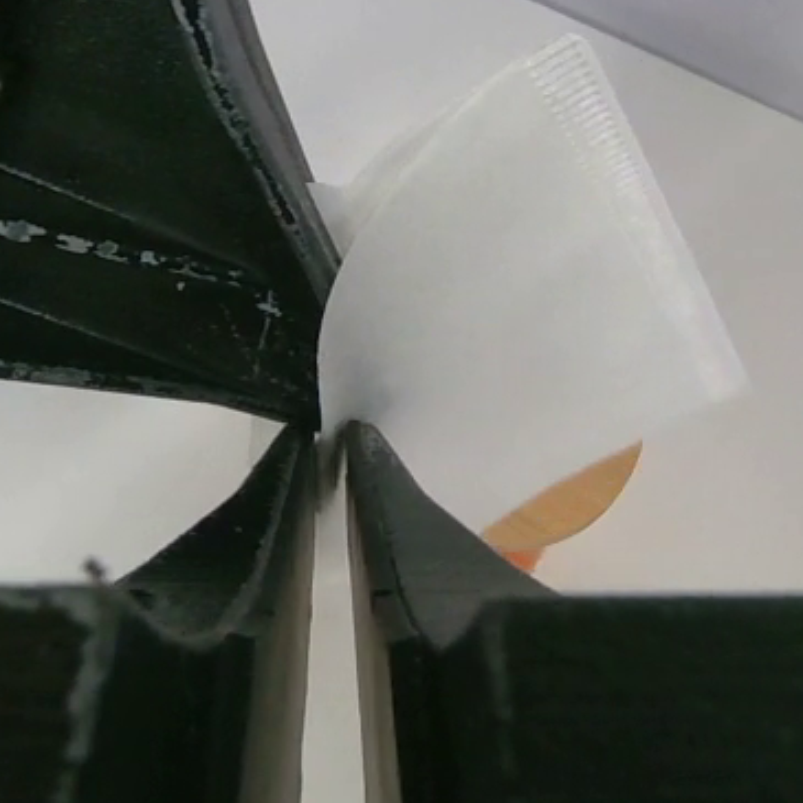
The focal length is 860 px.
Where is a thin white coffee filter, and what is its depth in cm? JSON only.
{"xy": [524, 320], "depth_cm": 14.9}
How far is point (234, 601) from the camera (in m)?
0.076
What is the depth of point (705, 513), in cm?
47.0
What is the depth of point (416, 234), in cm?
13.6
